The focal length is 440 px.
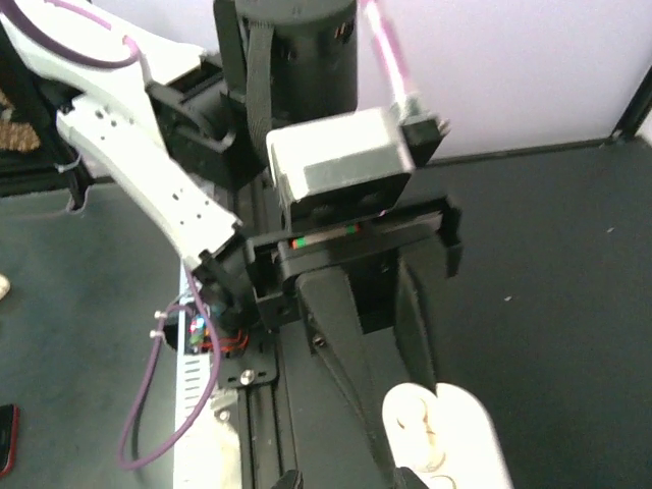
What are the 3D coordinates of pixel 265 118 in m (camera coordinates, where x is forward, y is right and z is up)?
(0.190, -0.026, 0.054)

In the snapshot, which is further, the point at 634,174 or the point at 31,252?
the point at 634,174

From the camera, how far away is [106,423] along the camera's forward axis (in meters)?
0.497

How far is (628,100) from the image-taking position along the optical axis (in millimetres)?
819

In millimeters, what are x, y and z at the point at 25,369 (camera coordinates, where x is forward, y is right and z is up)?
(539, -363, -151)

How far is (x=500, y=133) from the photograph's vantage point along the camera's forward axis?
0.835 m

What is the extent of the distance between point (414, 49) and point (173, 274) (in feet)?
1.602

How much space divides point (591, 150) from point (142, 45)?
0.781m

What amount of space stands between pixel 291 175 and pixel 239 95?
11.6 cm

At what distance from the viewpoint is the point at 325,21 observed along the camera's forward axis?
7.30 inches

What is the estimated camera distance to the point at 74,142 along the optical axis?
438 mm

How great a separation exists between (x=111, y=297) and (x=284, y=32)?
1.715ft

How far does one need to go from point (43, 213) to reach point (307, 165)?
0.724m

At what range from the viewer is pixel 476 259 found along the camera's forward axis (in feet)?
2.088

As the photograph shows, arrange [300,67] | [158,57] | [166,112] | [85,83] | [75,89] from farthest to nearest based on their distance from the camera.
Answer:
[75,89] > [85,83] > [158,57] > [166,112] > [300,67]

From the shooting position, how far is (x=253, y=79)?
187 mm

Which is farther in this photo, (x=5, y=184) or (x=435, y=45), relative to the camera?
(x=5, y=184)

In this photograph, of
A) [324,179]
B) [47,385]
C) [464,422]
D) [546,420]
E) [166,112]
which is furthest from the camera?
[47,385]

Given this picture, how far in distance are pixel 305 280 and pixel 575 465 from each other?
45.2 centimetres

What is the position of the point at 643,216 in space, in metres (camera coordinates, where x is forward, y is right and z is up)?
(0.682, 0.505, 0.045)

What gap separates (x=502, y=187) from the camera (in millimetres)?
730

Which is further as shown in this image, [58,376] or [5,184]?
[5,184]

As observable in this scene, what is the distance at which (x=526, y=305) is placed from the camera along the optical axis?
1.920 ft
